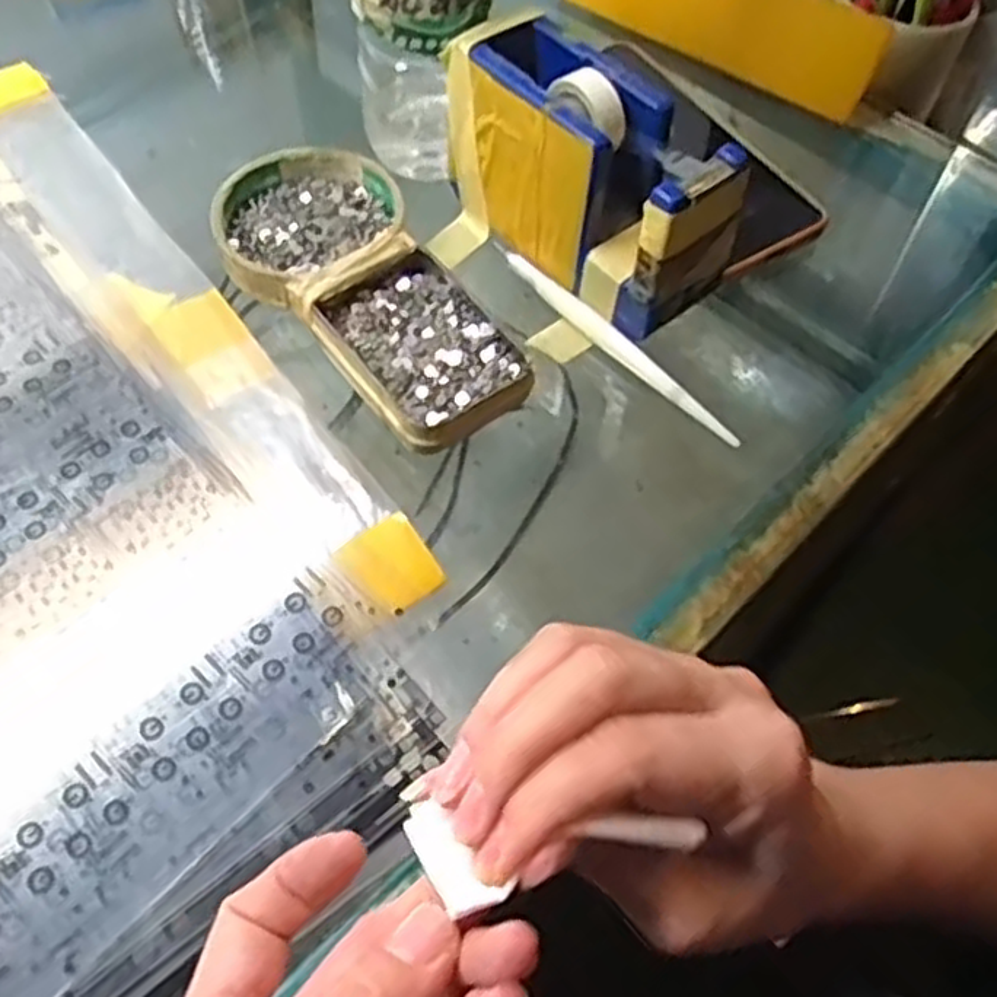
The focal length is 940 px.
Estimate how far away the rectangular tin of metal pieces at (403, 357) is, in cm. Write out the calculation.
Edges: (343, 274), (485, 425)
Real span across the view: about 8.6 cm
Apparent span = sqrt((485 - 343)^2 + (425 - 274)^2) = 207 px
Distance from the camera = focal length * real span / apparent span = 940 * 8.6 / 207 = 39.1 cm
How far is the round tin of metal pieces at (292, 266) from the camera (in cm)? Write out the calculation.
Edges: (226, 272), (380, 164)
Real span across the view: about 8.4 cm
Apparent span = sqrt((380 - 226)^2 + (272 - 164)^2) = 188 px
Distance from the camera = focal length * real span / apparent span = 940 * 8.4 / 188 = 42.0 cm
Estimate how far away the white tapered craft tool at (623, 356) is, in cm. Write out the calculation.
Edges: (503, 255), (740, 445)
Real span across the view: about 13.0 cm
Apparent span = sqrt((740 - 503)^2 + (445 - 255)^2) = 304 px
Distance from the camera = focal length * real span / apparent span = 940 * 13.0 / 304 = 40.2 cm
